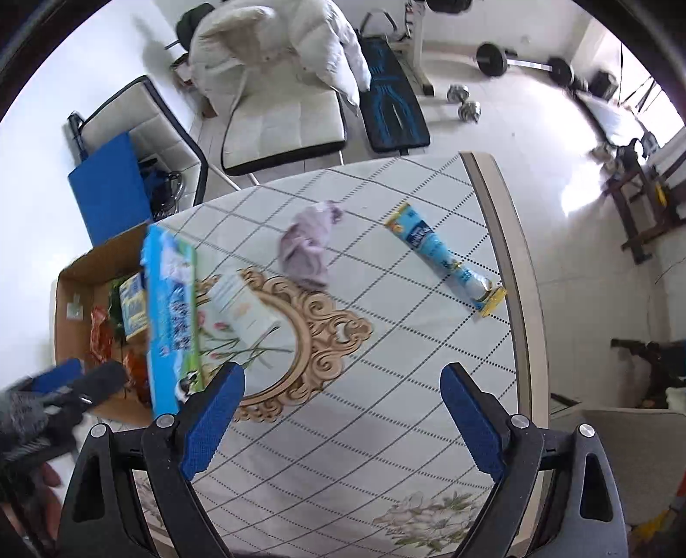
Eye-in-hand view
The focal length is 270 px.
Q: distance between the table near x=499, y=240 and the blue-yellow pack near x=132, y=305? Use a full sentence.
A string stretched from the table near x=499, y=240 to the blue-yellow pack near x=132, y=305 would measure 54.2 centimeters.

Report the point-to-point distance between the pale blue tissue pack near x=244, y=308 and the weight bench near x=391, y=111. Use a full sentence.
The distance separating the pale blue tissue pack near x=244, y=308 and the weight bench near x=391, y=111 is roughly 117.8 centimeters.

Which sits in front relative to the camera, the table near x=499, y=240 or the weight bench near x=391, y=111? Use a full sentence.
From the camera's viewpoint, the closer of the table near x=499, y=240 and the weight bench near x=391, y=111 is the table.

how far apart the long blue tube-shaped packet near x=443, y=260 and the point at x=139, y=248
Use a full sentence.
Between the long blue tube-shaped packet near x=443, y=260 and the point at x=139, y=248, the distance is 42.3 centimeters.

i need the depth for the pale blue tissue pack near x=244, y=308
Use a full sentence.
Along the camera's viewing axis, the pale blue tissue pack near x=244, y=308 is 33.8 centimeters out.

Along the viewing direction, how far away is the blue-yellow pack near x=132, y=305? Use a full sentence.
The z-distance from the camera to the blue-yellow pack near x=132, y=305 is 30.7 centimeters.

